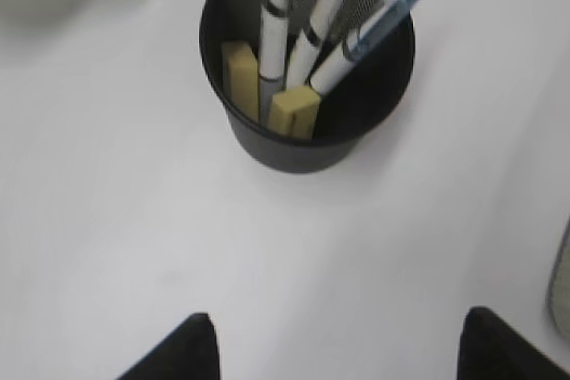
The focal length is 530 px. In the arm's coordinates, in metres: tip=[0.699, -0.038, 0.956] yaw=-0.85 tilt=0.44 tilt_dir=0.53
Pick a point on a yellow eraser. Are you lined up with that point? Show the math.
Yellow eraser: at (294, 110)
Where the gripper would land: (308, 284)
Error right in the picture ≈ -0.008 m
Error up in the picture ≈ 0.086 m
Picture right, in the arm's axes = (cos(yaw), sin(yaw)) = (cos(-0.85), sin(-0.85)) = (0.660, -0.751)
Picture up, in the arm's axes = (-sin(yaw), cos(yaw)) = (0.751, 0.660)
Move = error right × picture right + error up × picture up = -0.008 × (0.660, -0.751) + 0.086 × (0.751, 0.660) = (0.059, 0.063) m
Goal = tip + move = (0.699, -0.038) + (0.059, 0.063) = (0.758, 0.025) m
Length of the move = √(0.059² + 0.063²) = 0.086 m
Lined up (within 0.02 m)? 0.086 ≥ 0.02, so no
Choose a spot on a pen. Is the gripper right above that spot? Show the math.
Pen: at (275, 83)
Where the gripper would land: (308, 284)
Error right in the picture ≈ -0.017 m
Error up in the picture ≈ 0.097 m
Picture right, in the arm's axes = (cos(yaw), sin(yaw)) = (cos(-0.85), sin(-0.85)) = (0.660, -0.751)
Picture up, in the arm's axes = (-sin(yaw), cos(yaw)) = (0.751, 0.660)
Move = error right × picture right + error up × picture up = -0.017 × (0.660, -0.751) + 0.097 × (0.751, 0.660) = (0.062, 0.077) m
Goal = tip + move = (0.699, -0.038) + (0.062, 0.077) = (0.761, 0.039) m
Length of the move = √(0.062² + 0.077²) = 0.099 m
Lined up (within 0.02 m)? 0.099 ≥ 0.02, so no
